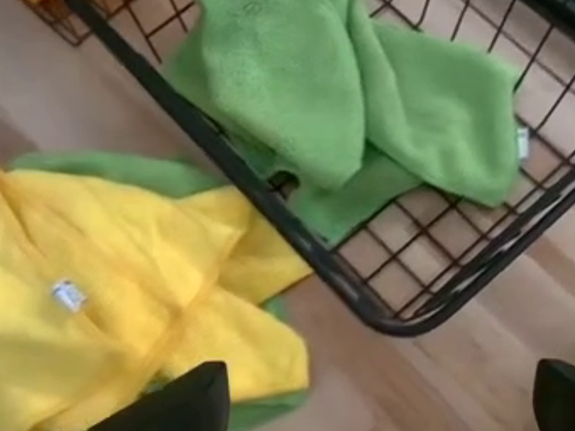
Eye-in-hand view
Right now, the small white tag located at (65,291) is 0.224 metres from the gripper tips.
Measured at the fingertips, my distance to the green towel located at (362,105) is 0.250 metres.
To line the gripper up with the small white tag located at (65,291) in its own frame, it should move 0.147 metres to the left and 0.042 metres down.
